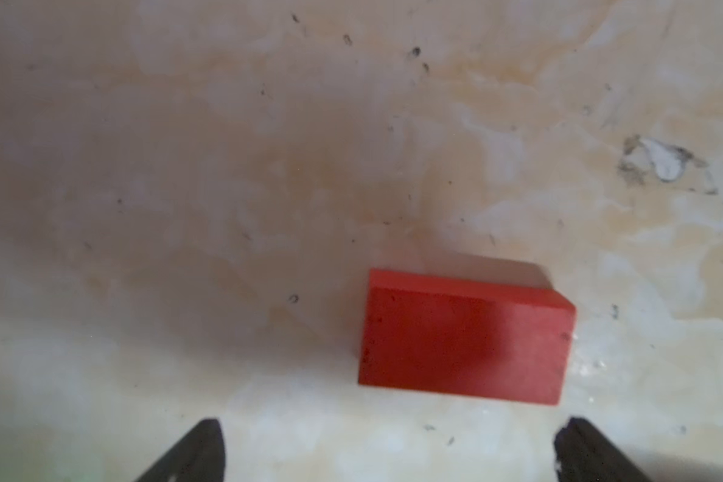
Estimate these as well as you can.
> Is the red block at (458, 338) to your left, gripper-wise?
Nope.
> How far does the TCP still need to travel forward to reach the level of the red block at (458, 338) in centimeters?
2.7 cm.
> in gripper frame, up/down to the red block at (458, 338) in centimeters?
Up by 0.5 cm.
